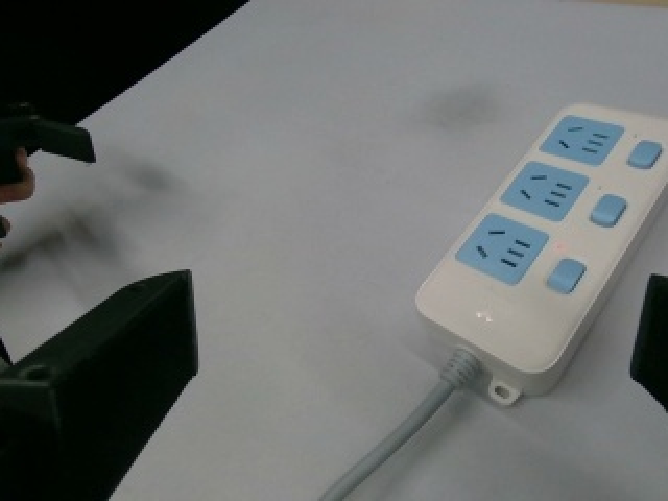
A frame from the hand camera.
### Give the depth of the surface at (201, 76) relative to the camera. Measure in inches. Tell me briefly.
20.5in.

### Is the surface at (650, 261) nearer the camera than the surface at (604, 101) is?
yep

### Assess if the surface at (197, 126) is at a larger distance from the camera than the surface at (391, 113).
yep

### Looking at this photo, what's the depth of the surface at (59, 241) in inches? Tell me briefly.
It's roughly 16.0in from the lens.

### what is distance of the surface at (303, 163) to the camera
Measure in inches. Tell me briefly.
I'd estimate 14.0in.

